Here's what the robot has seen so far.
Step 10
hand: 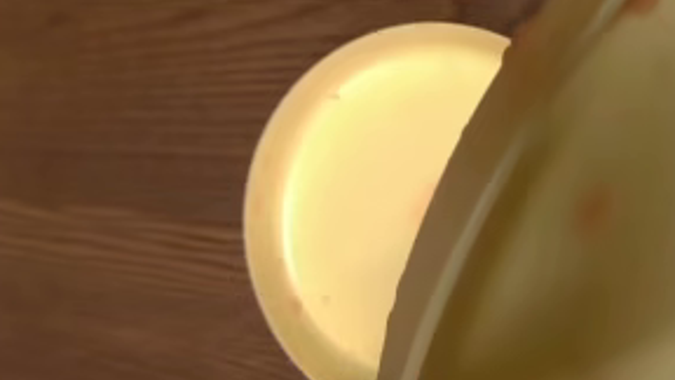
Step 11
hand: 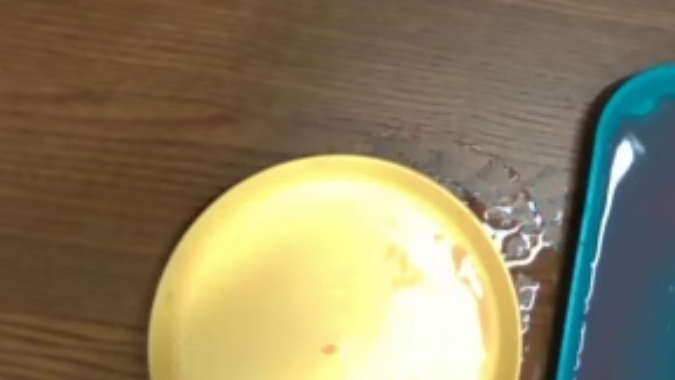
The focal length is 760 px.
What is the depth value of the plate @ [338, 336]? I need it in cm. 40.6 centimeters
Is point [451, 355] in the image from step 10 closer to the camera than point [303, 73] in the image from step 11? yes
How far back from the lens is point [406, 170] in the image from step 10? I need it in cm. 36.6 centimeters
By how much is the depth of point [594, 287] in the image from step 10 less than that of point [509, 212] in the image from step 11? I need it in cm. 30.9 centimeters
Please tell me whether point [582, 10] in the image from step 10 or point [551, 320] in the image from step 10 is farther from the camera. point [551, 320] in the image from step 10
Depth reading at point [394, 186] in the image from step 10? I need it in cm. 36.9 centimeters
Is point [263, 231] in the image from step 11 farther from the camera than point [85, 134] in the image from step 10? no
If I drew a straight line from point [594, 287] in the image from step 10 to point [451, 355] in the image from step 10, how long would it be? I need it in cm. 2.4 centimeters
